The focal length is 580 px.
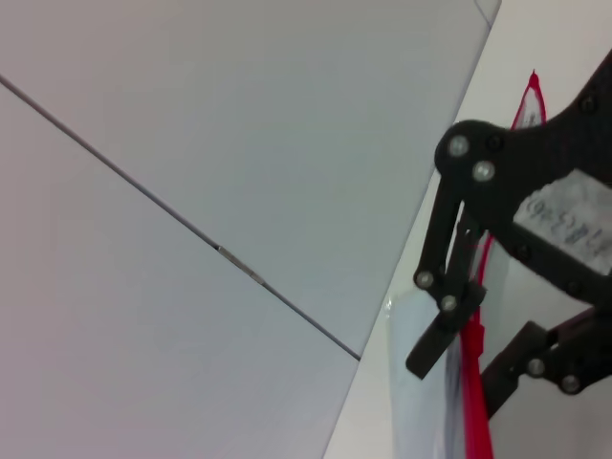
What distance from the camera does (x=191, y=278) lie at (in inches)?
14.44

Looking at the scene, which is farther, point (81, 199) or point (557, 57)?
point (557, 57)

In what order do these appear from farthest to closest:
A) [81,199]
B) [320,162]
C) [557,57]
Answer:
[557,57]
[320,162]
[81,199]

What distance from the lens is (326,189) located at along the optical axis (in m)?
0.440

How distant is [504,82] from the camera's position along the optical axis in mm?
538

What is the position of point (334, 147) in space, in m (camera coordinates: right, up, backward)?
(0.026, 0.065, -0.446)

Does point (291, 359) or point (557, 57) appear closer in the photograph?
point (291, 359)

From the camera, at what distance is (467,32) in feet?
1.878

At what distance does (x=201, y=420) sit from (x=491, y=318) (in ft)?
0.667

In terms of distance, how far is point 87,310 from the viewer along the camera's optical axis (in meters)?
0.327

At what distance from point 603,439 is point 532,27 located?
40.1 cm

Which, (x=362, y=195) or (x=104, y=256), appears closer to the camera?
(x=104, y=256)

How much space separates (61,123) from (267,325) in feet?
0.602

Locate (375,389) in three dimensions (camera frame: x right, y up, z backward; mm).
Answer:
(56, -116, -429)

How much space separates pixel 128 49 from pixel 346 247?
0.212 meters

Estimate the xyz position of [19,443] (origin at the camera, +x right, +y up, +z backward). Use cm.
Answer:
(-14.5, -10.9, -30.4)

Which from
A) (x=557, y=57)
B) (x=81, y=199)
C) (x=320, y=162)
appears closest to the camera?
(x=81, y=199)

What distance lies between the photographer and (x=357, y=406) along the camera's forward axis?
431 millimetres

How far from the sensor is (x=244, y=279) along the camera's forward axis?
15.41 inches

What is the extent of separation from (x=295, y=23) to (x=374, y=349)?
0.252 metres

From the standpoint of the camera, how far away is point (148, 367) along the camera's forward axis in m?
0.347

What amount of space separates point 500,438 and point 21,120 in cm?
32.2

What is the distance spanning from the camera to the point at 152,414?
0.348 meters
